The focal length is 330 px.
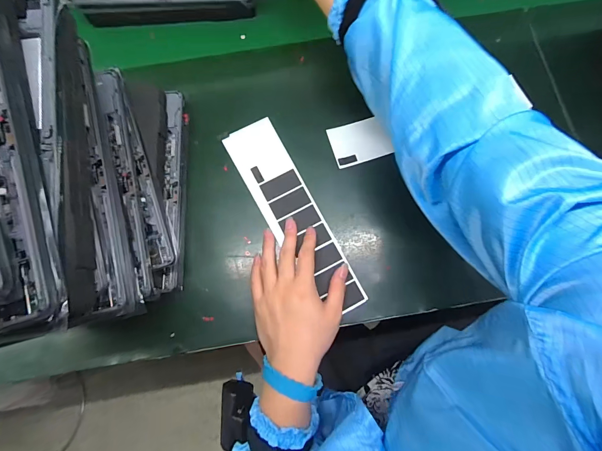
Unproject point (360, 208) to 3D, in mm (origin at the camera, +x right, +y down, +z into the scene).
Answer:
(76, -21, 410)

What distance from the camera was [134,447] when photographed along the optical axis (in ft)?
3.212

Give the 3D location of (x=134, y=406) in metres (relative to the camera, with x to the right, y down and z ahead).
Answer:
(-0.513, 0.559, 1.006)

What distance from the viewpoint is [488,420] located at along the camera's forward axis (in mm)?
211

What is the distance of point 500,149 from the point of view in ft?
0.784

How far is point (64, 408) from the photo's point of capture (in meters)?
0.982

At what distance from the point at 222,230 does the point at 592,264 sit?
343mm

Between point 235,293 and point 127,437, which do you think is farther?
point 127,437

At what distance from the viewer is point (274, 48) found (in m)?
0.470

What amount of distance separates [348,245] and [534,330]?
223 millimetres

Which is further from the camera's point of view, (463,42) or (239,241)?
(239,241)

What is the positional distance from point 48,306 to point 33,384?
107.4 centimetres

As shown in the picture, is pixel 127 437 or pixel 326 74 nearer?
pixel 326 74

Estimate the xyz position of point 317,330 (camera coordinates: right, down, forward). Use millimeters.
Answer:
(17, 110, 341)

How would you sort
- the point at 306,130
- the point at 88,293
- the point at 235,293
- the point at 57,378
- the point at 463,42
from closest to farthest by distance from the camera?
1. the point at 88,293
2. the point at 463,42
3. the point at 235,293
4. the point at 306,130
5. the point at 57,378

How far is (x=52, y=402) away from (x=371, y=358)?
101.7 cm

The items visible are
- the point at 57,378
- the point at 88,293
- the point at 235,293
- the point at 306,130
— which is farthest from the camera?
the point at 57,378

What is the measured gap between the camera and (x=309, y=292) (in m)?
0.344

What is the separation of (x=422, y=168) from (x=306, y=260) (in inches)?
6.07

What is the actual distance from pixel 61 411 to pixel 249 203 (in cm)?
104.7

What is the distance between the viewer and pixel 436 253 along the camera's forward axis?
0.388 meters

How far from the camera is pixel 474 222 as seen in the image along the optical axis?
26.2 centimetres

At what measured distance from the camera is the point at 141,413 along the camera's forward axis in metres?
1.001
